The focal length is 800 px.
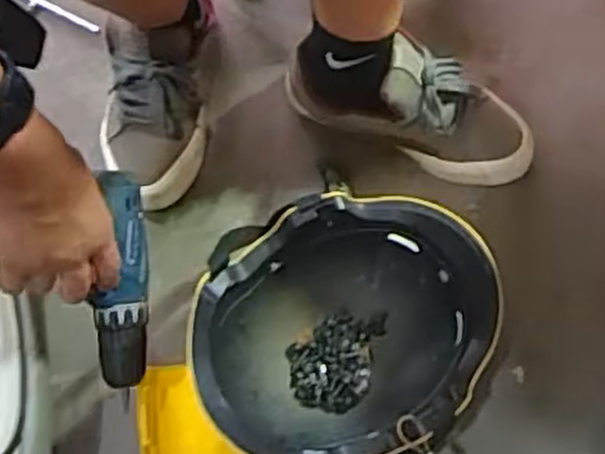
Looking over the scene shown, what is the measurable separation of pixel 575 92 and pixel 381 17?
277mm

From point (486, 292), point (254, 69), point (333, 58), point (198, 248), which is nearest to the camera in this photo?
point (486, 292)

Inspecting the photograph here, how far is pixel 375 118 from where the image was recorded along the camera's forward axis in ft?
2.493

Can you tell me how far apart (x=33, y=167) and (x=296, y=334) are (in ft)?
1.115

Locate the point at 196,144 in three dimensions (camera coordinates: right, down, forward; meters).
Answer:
(-0.110, -0.087, 0.853)

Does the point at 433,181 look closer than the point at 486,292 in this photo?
No

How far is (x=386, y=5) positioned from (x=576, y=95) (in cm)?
28.2

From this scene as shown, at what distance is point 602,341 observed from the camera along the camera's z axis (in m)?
0.766

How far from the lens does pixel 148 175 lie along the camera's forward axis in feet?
2.698

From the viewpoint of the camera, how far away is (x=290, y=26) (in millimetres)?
933

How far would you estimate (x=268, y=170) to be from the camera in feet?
2.815

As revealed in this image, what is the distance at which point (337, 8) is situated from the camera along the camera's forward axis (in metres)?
0.688

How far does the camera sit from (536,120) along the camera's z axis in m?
0.836

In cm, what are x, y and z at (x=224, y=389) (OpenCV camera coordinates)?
(-6.1, 12.8, 65.3)

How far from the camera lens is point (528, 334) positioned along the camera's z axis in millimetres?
777

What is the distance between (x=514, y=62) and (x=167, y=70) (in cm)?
37.6

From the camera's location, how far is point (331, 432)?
719mm

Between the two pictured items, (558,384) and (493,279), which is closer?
(493,279)

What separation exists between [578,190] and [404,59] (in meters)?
0.233

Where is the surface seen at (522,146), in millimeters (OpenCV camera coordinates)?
(226, -82, 804)

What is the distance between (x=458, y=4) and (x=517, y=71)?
4.50 inches

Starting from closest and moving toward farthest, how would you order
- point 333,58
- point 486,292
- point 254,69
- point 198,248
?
point 486,292 → point 333,58 → point 198,248 → point 254,69

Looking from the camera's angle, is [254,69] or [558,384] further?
[254,69]
